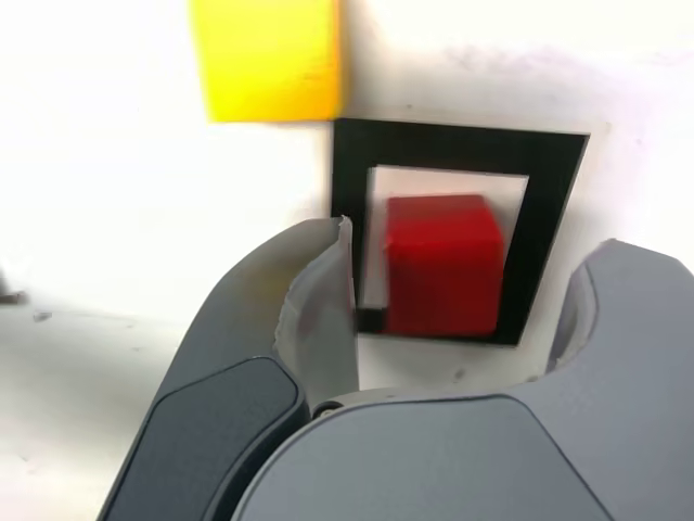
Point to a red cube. (444, 262)
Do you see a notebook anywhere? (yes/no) no
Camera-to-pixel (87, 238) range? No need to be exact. 0.20 m
